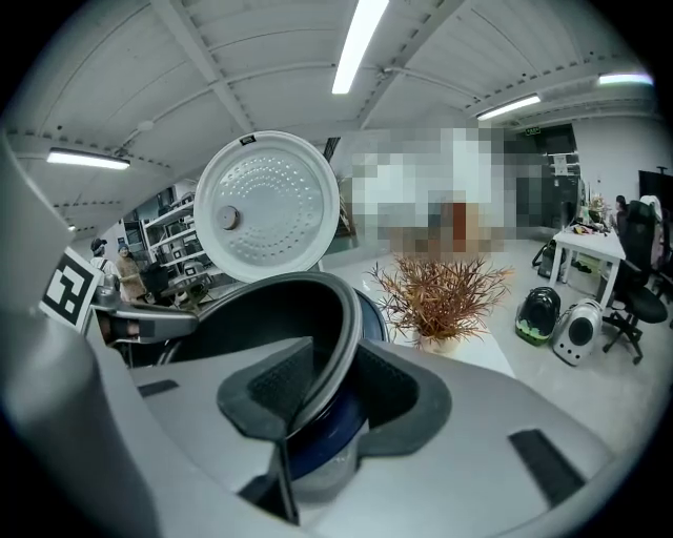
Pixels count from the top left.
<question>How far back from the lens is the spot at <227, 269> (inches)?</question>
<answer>The camera is 10.0 in from the spot at <227, 269>.</answer>
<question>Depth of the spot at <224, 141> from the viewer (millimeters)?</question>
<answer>About 2069 mm.</answer>
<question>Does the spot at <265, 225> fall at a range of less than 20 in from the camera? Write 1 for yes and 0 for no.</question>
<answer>1</answer>
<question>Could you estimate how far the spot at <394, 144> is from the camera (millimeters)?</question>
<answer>Approximately 3045 mm.</answer>
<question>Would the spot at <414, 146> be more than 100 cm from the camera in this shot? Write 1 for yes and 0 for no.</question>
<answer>1</answer>
